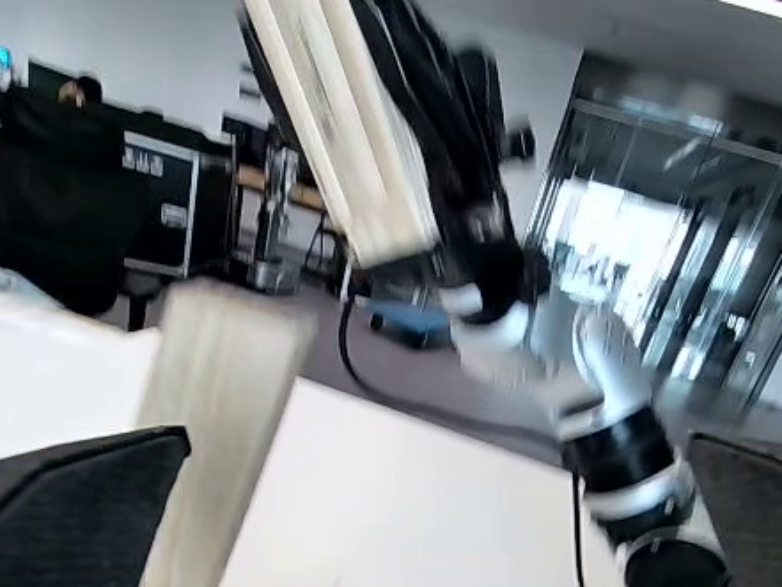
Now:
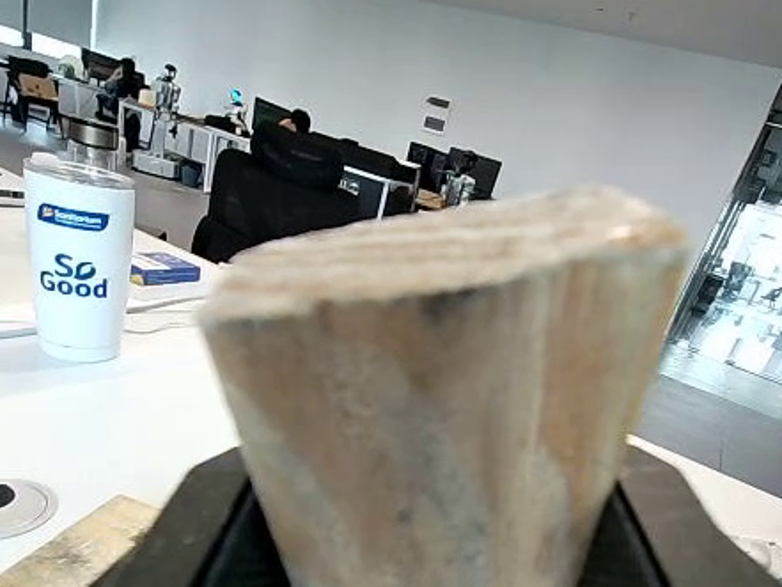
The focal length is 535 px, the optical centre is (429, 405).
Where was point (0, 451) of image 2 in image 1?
out of view
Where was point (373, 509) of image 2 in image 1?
moved
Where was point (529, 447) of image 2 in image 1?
moved
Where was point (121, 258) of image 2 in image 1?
out of view
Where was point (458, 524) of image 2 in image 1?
moved
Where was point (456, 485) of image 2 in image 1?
moved
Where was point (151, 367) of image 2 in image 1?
out of view
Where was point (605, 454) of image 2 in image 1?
moved
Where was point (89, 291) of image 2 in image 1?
out of view
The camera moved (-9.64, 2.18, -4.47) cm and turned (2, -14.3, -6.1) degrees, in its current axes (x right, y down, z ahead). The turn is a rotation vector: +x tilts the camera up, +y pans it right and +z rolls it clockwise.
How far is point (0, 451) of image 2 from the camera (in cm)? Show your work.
In image 1: out of view, so can't triangulate
Estimated depth ~ 37.9 cm
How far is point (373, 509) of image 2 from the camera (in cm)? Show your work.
In image 1: it moved, so can't triangulate
Estimated depth ~ 6.2 cm
